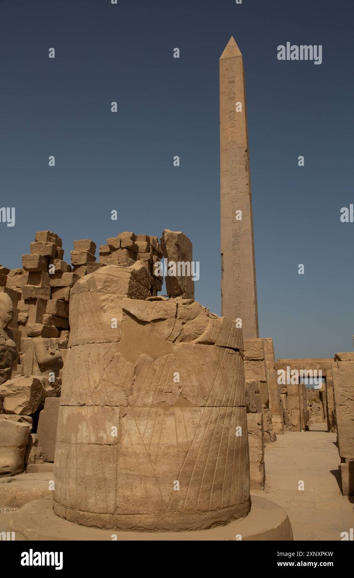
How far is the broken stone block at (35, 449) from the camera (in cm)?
570.3
